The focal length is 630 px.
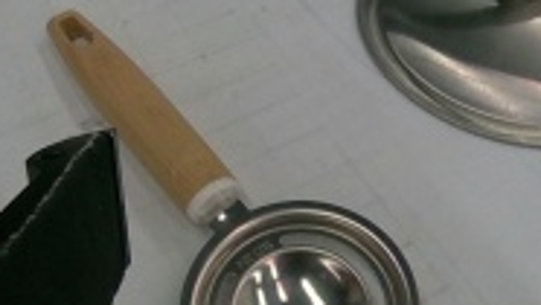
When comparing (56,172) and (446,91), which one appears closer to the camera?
(56,172)

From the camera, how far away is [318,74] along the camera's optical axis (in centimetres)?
26.7

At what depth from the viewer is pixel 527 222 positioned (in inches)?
8.77

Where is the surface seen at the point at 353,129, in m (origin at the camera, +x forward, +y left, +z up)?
(0.249, -0.033, 0.009)

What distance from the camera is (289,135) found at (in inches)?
9.72

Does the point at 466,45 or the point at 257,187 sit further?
the point at 466,45

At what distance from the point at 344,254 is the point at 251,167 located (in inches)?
2.14

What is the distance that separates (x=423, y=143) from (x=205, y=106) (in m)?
0.088

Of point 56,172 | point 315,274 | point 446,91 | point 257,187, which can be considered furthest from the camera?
point 446,91

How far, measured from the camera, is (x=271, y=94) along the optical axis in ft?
0.851

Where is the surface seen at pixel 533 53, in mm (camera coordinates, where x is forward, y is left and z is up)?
(262, -112, 42)

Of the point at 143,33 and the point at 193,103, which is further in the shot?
the point at 143,33

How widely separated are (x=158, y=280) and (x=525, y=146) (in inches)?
5.76

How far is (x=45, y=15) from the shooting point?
0.289 m

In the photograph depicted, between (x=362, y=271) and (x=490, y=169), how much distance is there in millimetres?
72

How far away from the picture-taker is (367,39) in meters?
0.276

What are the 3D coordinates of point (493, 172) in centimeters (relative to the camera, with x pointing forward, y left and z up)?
(23.5, -8.4, -0.8)

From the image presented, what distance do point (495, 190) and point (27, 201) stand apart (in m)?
0.190

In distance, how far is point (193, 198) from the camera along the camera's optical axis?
21.0 centimetres

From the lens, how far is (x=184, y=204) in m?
0.212

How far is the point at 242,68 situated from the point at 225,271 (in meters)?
0.100

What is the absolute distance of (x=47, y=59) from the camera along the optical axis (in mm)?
272

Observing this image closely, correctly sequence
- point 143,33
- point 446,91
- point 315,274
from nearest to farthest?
point 315,274, point 446,91, point 143,33
